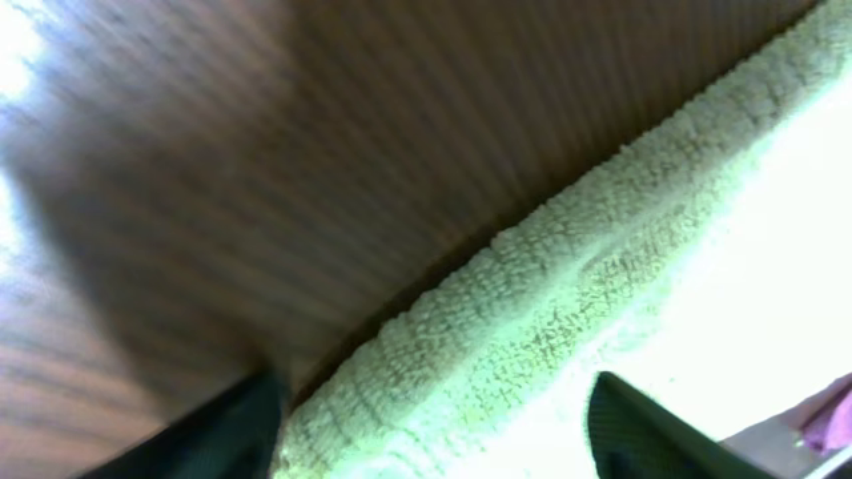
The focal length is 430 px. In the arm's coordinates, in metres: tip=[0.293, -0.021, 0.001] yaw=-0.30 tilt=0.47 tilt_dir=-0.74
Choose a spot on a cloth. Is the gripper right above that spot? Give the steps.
Cloth: at (450, 401)
Going straight down, the gripper lands at: (420, 383)
Gap right in the picture ≈ 0.008 m
Gap up in the picture ≈ -0.010 m
Picture right, in the arm's axes = (cos(yaw), sin(yaw)) = (cos(-0.30), sin(-0.30)) = (0.955, -0.296)
Picture up, in the arm's axes = (-sin(yaw), cos(yaw)) = (0.296, 0.955)
Move = gap right × picture right + gap up × picture up = 0.008 × (0.955, -0.296) + (-0.010) × (0.296, 0.955) = (0.005, -0.012) m
Target = tip + move = (0.293, -0.021) + (0.005, -0.012) = (0.298, -0.033) m
Length of the move = √(0.005² + (-0.012)²) = 0.013 m
Lined up (within 0.02 m)? 0.013 < 0.02, so yes
